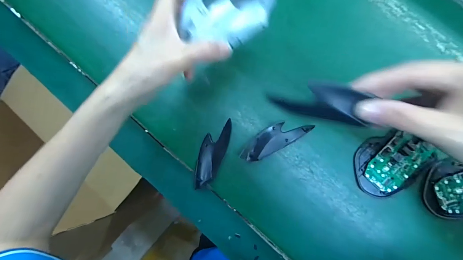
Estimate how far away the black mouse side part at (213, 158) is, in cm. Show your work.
Endpoints: (228, 118), (200, 188)
Real size: about 10.2 cm
Size in the image = sqrt((228 - 200)^2 + (188 - 118)^2) = 75 px
Focal length: about 240 px
Depth = focal length * real size / size in the image = 240 * 10.2 / 75 = 32.6 cm
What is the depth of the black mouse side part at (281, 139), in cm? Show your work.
Endpoints: (244, 160), (313, 124)
Real size: about 10.1 cm
Size in the image = sqrt((313 - 244)^2 + (160 - 124)^2) = 78 px
Depth = focal length * real size / size in the image = 240 * 10.1 / 78 = 31.1 cm
